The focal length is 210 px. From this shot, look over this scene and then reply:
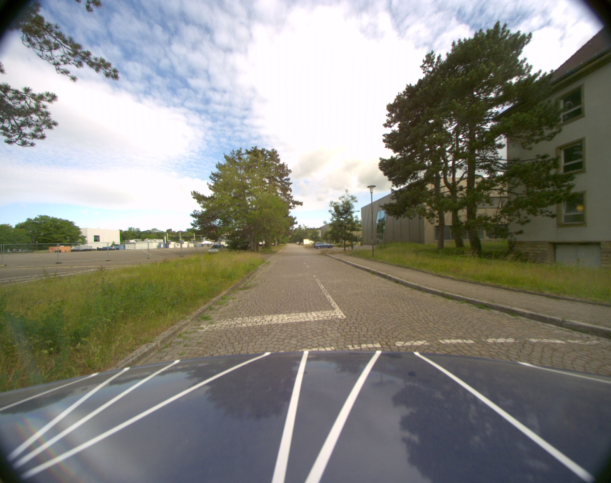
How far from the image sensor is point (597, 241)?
43.6ft

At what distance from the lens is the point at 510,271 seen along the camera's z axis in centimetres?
784

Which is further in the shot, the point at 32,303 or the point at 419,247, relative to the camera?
the point at 419,247

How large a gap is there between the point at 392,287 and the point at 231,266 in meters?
7.46

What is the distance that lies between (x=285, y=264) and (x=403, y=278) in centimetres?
953

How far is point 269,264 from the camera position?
17144 mm

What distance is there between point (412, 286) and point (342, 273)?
403cm

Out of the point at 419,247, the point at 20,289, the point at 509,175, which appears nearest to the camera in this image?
the point at 20,289

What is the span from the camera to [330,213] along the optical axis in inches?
1111

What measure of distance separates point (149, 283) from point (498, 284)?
437 inches

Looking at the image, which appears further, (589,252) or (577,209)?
(577,209)

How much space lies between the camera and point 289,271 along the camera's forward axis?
12.5 m

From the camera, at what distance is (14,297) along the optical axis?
5674mm

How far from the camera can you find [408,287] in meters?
7.50

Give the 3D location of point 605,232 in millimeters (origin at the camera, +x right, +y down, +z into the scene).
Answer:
(18050, -703, 12946)

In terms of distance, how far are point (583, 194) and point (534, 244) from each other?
434cm

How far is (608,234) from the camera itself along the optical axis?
42.1ft

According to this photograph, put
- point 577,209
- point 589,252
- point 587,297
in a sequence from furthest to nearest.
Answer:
point 577,209
point 589,252
point 587,297

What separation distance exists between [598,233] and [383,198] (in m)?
32.3

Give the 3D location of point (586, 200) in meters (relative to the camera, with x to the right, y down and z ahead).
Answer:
(17.89, -2.80, 13.73)

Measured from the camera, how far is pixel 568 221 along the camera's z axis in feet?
50.1

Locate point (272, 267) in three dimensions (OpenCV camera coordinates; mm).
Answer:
(-2348, 1647, 14799)

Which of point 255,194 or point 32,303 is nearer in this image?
point 32,303
